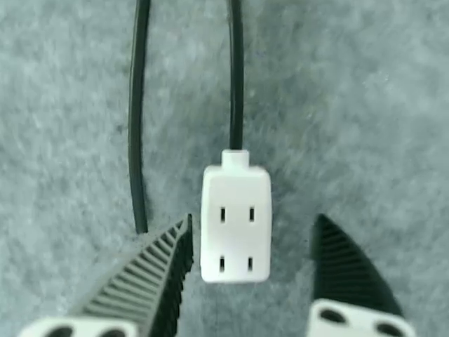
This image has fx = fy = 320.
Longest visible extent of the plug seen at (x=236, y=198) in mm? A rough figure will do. About 54 millimetres, I think.
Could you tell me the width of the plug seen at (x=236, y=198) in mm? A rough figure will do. Around 29 millimetres across.
